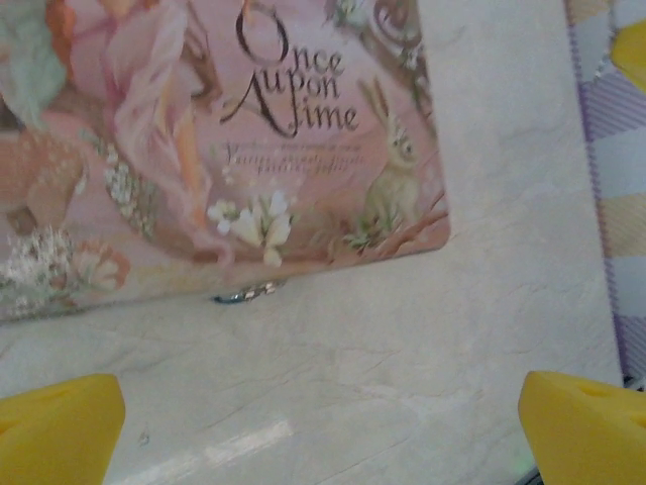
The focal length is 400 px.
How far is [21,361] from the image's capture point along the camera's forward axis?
0.610ft

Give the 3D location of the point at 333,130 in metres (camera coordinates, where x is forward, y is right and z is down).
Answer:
(0.194, 0.008, -0.055)

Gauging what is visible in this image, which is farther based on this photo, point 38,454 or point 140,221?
point 140,221

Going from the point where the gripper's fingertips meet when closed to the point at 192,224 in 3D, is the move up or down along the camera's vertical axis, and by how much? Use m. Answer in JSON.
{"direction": "up", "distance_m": 0.042}

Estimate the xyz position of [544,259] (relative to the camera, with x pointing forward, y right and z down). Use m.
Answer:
(0.450, 0.260, 0.018)

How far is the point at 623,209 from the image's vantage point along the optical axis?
56.2 centimetres

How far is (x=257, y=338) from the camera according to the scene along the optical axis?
0.252 metres

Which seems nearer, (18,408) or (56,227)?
(18,408)

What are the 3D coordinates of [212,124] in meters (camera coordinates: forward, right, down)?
(0.161, -0.043, -0.048)

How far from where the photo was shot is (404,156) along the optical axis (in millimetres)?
219

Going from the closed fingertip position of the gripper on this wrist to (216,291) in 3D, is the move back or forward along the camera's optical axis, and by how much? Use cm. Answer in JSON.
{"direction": "forward", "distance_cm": 6.7}

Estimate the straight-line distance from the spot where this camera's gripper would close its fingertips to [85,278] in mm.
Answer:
89

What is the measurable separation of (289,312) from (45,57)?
0.188m

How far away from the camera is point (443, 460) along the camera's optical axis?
33.2cm

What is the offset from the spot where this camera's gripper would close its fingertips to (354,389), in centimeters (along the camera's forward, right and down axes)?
(19.6, 2.7, 7.1)

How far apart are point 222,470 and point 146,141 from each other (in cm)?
19.2

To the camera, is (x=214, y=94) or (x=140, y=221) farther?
(x=214, y=94)

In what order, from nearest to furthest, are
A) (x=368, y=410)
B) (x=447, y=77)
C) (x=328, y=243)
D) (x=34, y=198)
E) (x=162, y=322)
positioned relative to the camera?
(x=34, y=198)
(x=328, y=243)
(x=162, y=322)
(x=368, y=410)
(x=447, y=77)

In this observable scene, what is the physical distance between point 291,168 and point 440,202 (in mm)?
99

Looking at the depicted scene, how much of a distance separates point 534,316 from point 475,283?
0.106 meters

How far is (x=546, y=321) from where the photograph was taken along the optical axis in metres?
0.440

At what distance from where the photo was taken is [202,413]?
229 mm

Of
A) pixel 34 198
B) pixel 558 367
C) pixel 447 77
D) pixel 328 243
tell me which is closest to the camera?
pixel 34 198

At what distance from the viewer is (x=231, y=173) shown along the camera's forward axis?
16.3 centimetres

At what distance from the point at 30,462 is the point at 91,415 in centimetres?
1.6

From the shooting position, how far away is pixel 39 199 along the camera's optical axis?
125 millimetres

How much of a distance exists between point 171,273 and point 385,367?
8.31 inches
